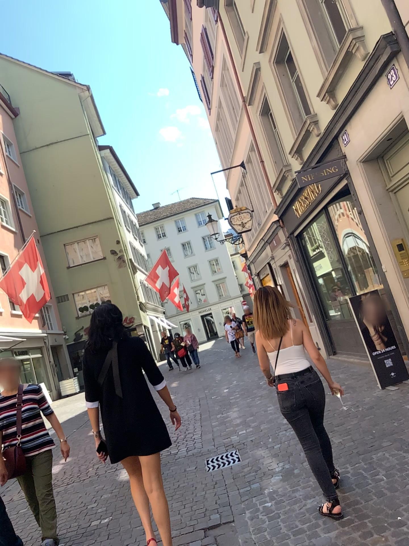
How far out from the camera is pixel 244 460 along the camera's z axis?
4469 mm

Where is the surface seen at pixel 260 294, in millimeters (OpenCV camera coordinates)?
(387, 162, 3232)

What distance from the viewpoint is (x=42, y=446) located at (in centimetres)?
370

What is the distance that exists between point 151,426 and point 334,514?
1.28 metres

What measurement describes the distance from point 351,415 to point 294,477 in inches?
55.2

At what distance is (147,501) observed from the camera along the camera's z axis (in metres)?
3.01

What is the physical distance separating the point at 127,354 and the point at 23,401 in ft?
4.40

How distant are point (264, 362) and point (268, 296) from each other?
1.57ft

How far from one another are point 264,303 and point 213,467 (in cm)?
218

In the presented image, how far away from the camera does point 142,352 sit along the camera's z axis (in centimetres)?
310

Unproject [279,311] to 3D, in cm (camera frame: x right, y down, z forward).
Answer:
(52, 28, 320)

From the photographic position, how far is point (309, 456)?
3066mm

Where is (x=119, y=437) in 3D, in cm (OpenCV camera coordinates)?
(-54, 104, 287)

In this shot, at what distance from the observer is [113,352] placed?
2943 mm

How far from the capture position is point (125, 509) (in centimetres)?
416

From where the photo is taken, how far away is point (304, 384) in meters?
3.09

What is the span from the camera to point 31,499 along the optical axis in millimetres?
3736
